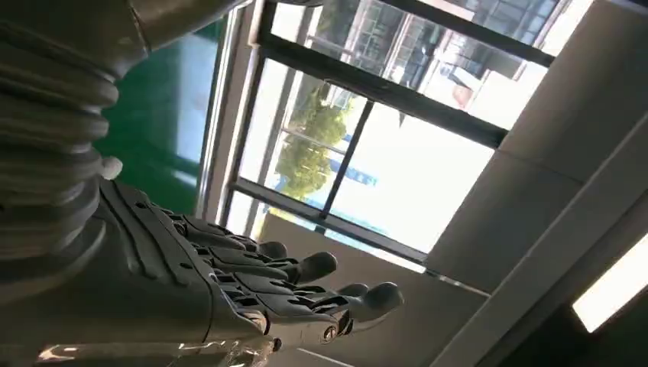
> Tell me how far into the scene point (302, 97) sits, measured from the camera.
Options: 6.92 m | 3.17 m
3.17 m
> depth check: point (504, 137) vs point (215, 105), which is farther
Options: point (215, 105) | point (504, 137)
point (504, 137)
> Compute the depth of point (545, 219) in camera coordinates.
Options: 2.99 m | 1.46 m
2.99 m
